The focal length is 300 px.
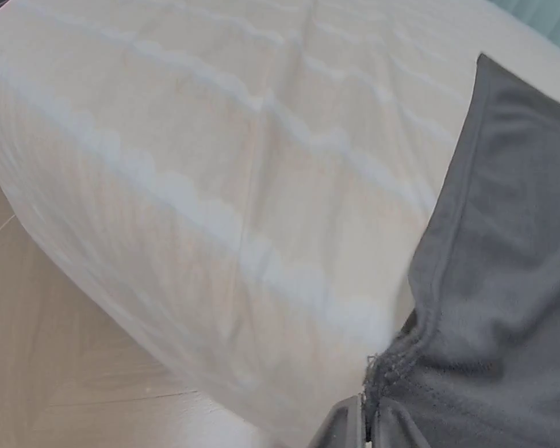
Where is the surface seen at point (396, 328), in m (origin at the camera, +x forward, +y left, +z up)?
(0.111, -0.046, -0.043)

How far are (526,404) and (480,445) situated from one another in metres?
0.029

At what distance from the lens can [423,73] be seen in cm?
23.9

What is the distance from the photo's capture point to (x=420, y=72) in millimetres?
239

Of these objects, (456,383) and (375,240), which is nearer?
(456,383)

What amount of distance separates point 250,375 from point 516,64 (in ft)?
1.758

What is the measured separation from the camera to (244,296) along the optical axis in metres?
0.126

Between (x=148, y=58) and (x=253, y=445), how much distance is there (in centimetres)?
51.6

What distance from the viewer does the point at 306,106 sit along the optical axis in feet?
0.592

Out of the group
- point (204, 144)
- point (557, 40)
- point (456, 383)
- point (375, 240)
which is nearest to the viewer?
point (456, 383)

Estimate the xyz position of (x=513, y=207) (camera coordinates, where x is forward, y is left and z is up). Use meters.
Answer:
(0.145, -0.139, 0.013)

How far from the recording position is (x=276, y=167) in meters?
0.150

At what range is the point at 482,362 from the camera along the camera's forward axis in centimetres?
9.6

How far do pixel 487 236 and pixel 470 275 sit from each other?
3.0 centimetres

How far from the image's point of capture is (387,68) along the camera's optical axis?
0.224m

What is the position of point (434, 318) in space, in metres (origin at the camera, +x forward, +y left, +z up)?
(0.102, -0.059, -0.037)

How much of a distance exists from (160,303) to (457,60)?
37.3 cm

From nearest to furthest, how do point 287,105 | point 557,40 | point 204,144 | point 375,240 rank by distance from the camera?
1. point 375,240
2. point 204,144
3. point 287,105
4. point 557,40

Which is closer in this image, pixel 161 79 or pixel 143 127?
pixel 143 127

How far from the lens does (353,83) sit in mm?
203

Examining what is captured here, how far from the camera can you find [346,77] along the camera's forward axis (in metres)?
0.206

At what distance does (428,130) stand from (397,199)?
78 millimetres

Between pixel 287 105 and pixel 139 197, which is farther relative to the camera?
pixel 287 105
